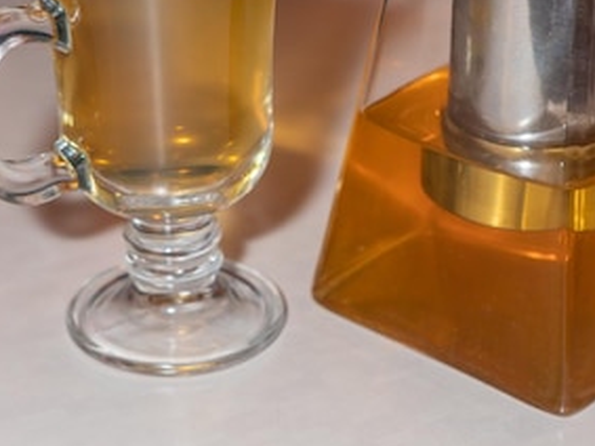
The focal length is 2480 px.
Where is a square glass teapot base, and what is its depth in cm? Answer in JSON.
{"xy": [524, 274], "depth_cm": 70.1}
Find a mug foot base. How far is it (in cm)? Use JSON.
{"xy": [177, 322], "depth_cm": 74.4}
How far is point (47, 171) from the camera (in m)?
0.714
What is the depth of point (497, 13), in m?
0.688
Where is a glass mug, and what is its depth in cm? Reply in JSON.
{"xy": [148, 85], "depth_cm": 69.6}
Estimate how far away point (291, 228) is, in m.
0.801
